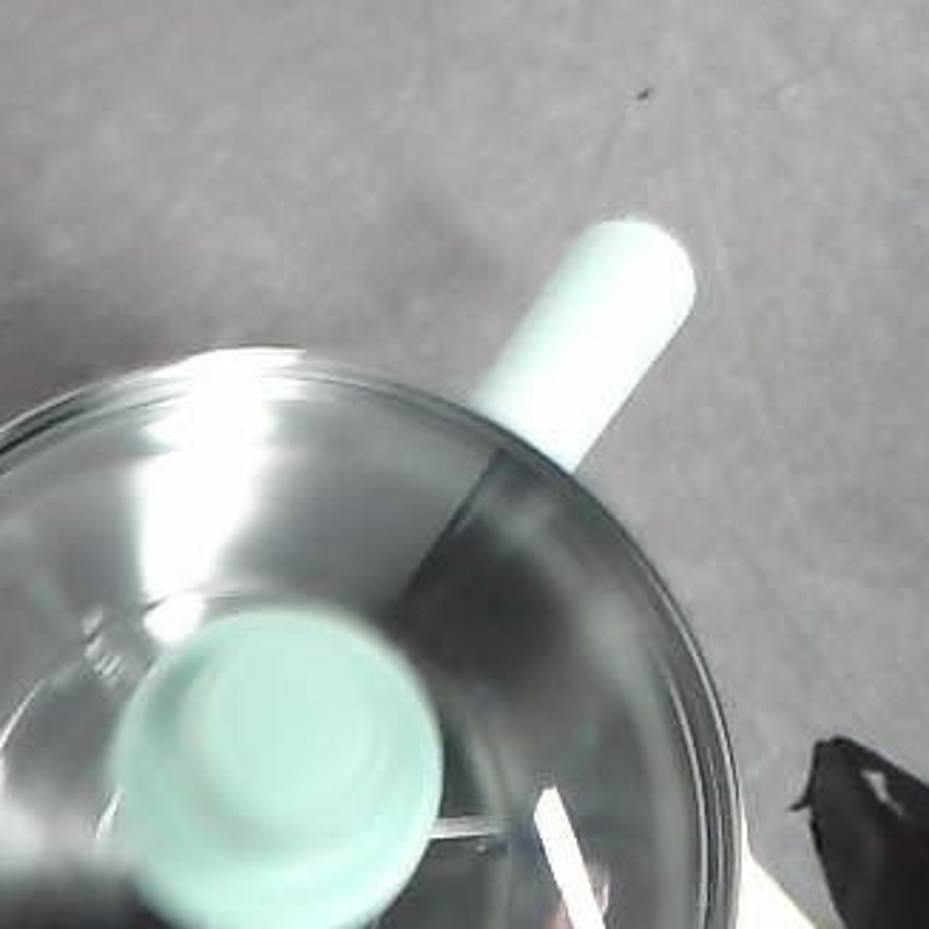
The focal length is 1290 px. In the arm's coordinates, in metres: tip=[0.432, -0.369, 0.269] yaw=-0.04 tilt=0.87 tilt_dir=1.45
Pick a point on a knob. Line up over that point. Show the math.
Knob: at (274, 774)
Spot straight below the gripper: (334, 918)
Gap right in the picture: about -0.010 m
Gap up in the picture: about 0.015 m
Picture right, in the arm's axes = (cos(yaw), sin(yaw)) = (cos(-0.04), sin(-0.04)) = (0.999, -0.040)
Picture up, in the arm's axes = (-sin(yaw), cos(yaw)) = (0.040, 0.999)
Move = gap right * picture right + gap up * picture up = -0.010 * (0.999, -0.040) + 0.015 * (0.040, 0.999) = (-0.009, 0.015) m
Goal = tip + move = (0.432, -0.369) + (-0.009, 0.015) = (0.423, -0.354) m
Length of the move = sqrt((-0.009)^2 + 0.015^2) = 0.017 m
Lined up before the move (within 0.02 m)? 0.017 < 0.02, so yes
